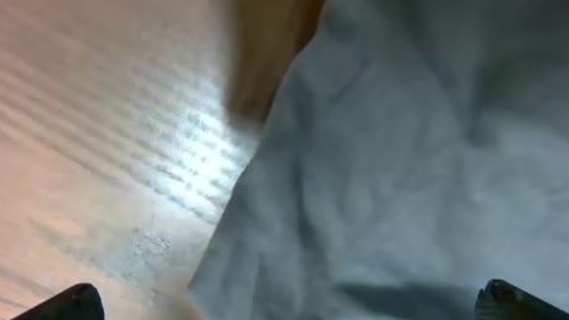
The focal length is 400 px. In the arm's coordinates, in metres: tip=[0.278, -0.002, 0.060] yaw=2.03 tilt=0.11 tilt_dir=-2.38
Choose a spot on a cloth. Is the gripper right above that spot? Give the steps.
Cloth: at (465, 162)
Going straight down, the gripper lands at: (293, 185)
Error right in the image ≈ 0.067 m
Error up in the image ≈ 0.011 m
Image right, in the arm's axes = (cos(yaw), sin(yaw)) = (cos(2.03), sin(2.03)) = (-0.443, 0.896)
Image up, in the arm's axes = (-sin(yaw), cos(yaw)) = (-0.896, -0.443)
Move = error right * image right + error up * image up = 0.067 * (-0.443, 0.896) + 0.011 * (-0.896, -0.443) = (-0.040, 0.055) m
Goal = tip + move = (0.278, -0.002) + (-0.040, 0.055) = (0.238, 0.053) m
Distance to move = sqrt((-0.040)^2 + 0.055^2) = 0.068 m
Lined up (within 0.02 m)? 0.068 >= 0.02, so no
